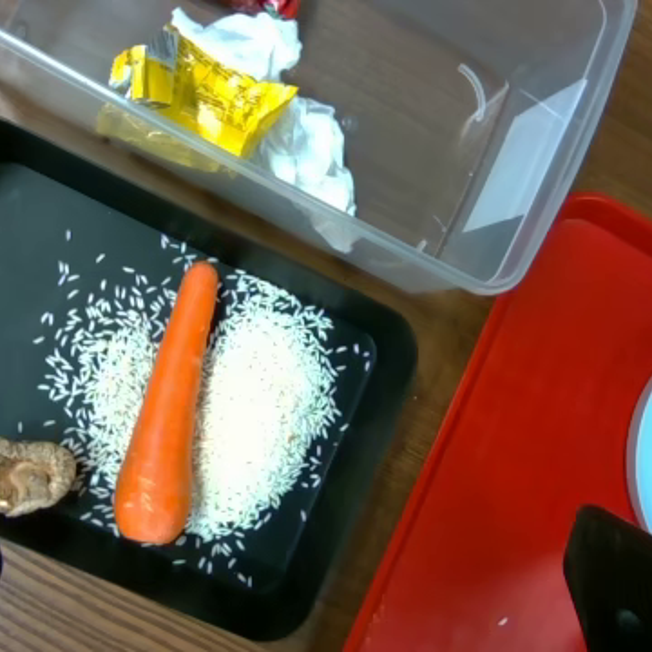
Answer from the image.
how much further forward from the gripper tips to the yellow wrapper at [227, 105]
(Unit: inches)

9 in

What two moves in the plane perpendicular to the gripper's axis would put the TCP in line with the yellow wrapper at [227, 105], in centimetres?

3 cm to the left; 4 cm up

